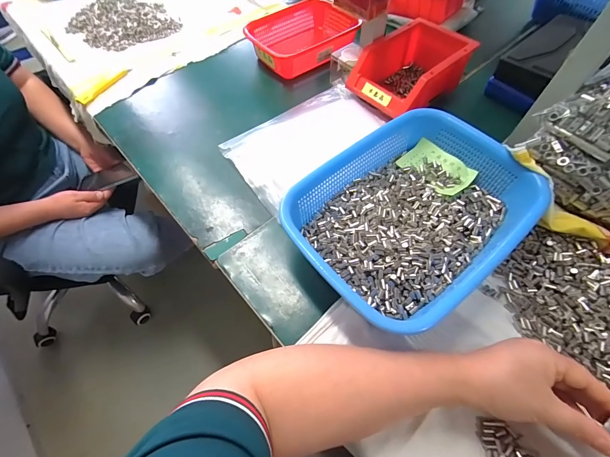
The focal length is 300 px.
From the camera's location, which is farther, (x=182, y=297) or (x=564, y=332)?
(x=182, y=297)

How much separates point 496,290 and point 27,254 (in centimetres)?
86.1

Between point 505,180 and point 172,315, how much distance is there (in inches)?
50.36

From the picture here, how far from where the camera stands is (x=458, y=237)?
355mm

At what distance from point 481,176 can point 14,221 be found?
2.726ft

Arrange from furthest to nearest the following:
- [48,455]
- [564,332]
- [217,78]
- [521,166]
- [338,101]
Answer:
[48,455] > [217,78] > [338,101] > [521,166] > [564,332]

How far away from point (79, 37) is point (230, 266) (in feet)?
2.264

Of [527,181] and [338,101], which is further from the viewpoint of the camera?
[338,101]

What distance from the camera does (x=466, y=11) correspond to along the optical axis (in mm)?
637

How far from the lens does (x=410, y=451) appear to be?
27.5 cm

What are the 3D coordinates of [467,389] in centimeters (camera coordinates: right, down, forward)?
(13.5, 13.4, 24.7)

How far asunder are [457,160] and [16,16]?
106.0 cm

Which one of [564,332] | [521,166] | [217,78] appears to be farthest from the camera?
[217,78]

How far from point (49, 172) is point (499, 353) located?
928 millimetres

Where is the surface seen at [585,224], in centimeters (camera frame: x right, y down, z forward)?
(32.6, -0.4, 34.4)

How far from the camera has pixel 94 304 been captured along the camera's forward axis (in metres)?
1.140

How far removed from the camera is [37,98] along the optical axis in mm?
707

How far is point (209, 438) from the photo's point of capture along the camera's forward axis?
0.624 ft

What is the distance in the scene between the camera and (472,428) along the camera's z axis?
0.936 feet

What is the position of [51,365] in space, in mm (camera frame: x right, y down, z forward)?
(-888, 479, 1038)

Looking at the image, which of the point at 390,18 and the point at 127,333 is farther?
the point at 127,333

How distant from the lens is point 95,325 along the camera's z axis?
114.0 centimetres

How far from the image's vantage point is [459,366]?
256 millimetres
